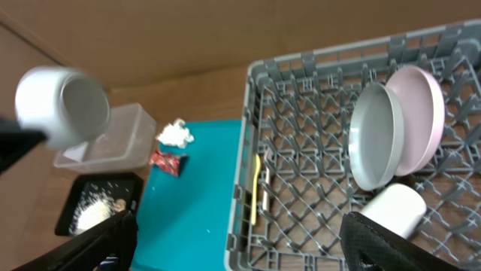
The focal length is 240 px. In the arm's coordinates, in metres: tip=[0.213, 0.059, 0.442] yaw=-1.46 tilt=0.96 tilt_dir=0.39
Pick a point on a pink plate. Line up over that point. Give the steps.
Pink plate: at (413, 83)
Spot straight below the gripper: (322, 254)
Offset right in the picture ≈ 0.191 m
Offset up in the picture ≈ 0.250 m
Picture right, in the arm's axes = (cos(yaw), sin(yaw)) = (cos(-1.46), sin(-1.46)) = (0.111, -0.994)
Picture up, in the arm's axes = (-sin(yaw), cos(yaw)) = (0.994, 0.111)
Move = offset right × picture right + offset up × picture up = 0.191 × (0.111, -0.994) + 0.250 × (0.994, 0.111) = (0.270, -0.162) m
Goal = tip + move = (0.213, 0.059) + (0.270, -0.162) = (0.483, -0.103) m
Length of the move = √(0.270² + (-0.162)²) = 0.315 m
Lined up to begin with (within 0.02 m)? 0.315 ≥ 0.02, so no
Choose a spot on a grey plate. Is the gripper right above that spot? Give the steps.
Grey plate: at (376, 130)
Spot straight below the gripper: (322, 254)
Offset right in the picture ≈ 0.128 m
Offset up in the picture ≈ 0.197 m
Picture right, in the arm's axes = (cos(yaw), sin(yaw)) = (cos(-1.46), sin(-1.46)) = (0.111, -0.994)
Picture up, in the arm's axes = (-sin(yaw), cos(yaw)) = (0.994, 0.111)
Move = offset right × picture right + offset up × picture up = 0.128 × (0.111, -0.994) + 0.197 × (0.994, 0.111) = (0.210, -0.105) m
Goal = tip + move = (0.213, 0.059) + (0.210, -0.105) = (0.423, -0.046) m
Length of the move = √(0.210² + (-0.105)²) = 0.235 m
Lined up (within 0.02 m)? 0.235 ≥ 0.02, so no
